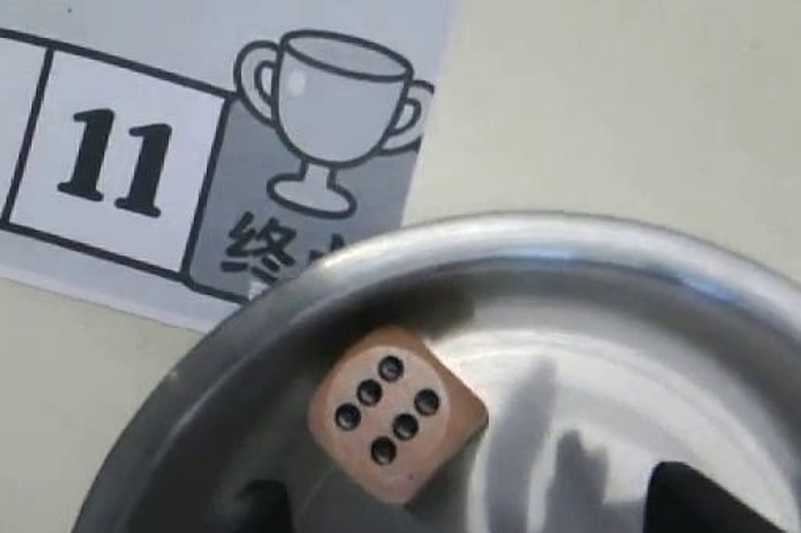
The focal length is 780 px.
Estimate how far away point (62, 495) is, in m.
0.189
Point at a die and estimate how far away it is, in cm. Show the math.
Pixel: (391, 413)
Endpoints: (338, 361), (441, 464)
Span in pixels = sqrt((441 - 338)^2 + (464 - 361)^2) = 146 px
Actual span ≈ 2.9 cm
Distance = focal length * actual span / span in pixels = 780 * 2.9 / 146 = 15.5 cm
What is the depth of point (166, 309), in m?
0.190
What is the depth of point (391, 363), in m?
0.158
